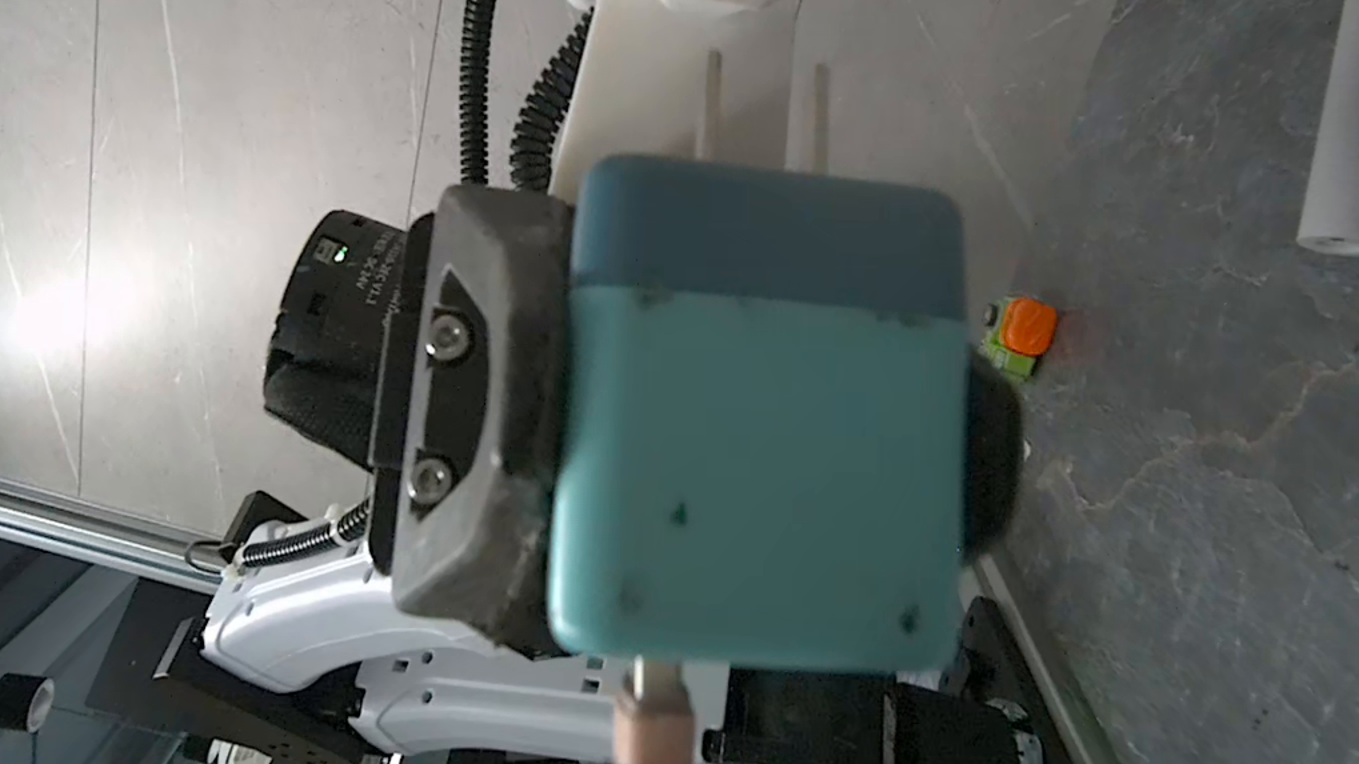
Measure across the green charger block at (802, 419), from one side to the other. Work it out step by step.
Real size ~ 3.7 cm
Edges: (568, 402), (965, 432)
Size in pixels = sqrt((965 - 568)**2 + (432 - 402)**2) = 398 px
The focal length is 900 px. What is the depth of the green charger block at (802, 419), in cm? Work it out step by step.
Depth = focal length * real size / size in pixels = 900 * 3.7 / 398 = 8.4 cm
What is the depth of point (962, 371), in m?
0.084
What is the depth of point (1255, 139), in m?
0.373
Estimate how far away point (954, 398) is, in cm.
8.4
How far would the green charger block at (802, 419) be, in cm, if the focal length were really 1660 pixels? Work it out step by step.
Depth = focal length * real size / size in pixels = 1660 * 3.7 / 398 = 15.4 cm
